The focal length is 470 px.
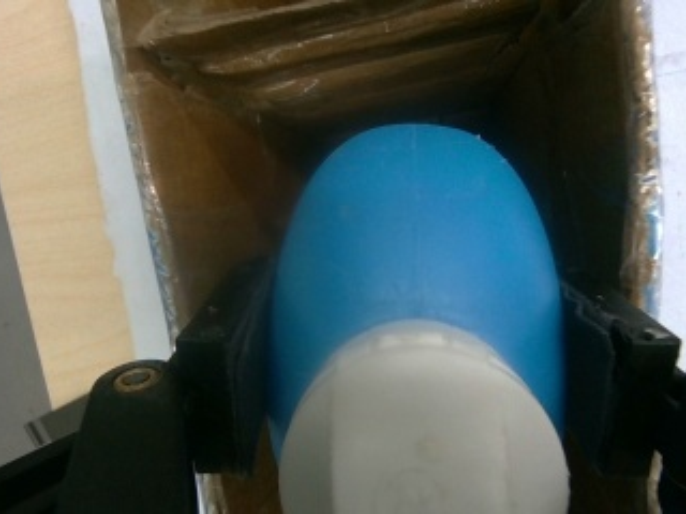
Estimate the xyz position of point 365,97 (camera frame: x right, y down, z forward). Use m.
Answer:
(0.009, -0.062, 0.179)

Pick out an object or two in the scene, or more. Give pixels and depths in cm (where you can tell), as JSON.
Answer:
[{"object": "blue bottle", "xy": [416, 266], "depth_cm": 7.4}, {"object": "box", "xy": [170, 193], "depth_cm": 10.9}, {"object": "white cap", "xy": [429, 427]}]

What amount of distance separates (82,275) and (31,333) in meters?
0.963

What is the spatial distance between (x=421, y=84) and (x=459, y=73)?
1.5 centimetres

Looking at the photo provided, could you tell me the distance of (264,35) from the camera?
11.5 cm

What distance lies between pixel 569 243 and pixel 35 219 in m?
0.333

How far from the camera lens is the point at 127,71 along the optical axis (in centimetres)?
10.2

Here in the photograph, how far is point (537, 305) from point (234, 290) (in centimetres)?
5.4

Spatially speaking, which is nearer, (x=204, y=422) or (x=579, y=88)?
(x=204, y=422)

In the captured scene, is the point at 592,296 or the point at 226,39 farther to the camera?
the point at 226,39

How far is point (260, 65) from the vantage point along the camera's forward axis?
5.26 inches

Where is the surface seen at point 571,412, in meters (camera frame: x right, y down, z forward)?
(0.041, 0.028, 0.083)

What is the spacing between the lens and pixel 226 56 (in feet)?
0.414

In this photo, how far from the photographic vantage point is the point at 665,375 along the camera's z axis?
0.224ft

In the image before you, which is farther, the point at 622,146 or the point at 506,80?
the point at 506,80

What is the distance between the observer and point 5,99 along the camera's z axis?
311mm

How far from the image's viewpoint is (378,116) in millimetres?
209

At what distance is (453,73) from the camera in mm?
164
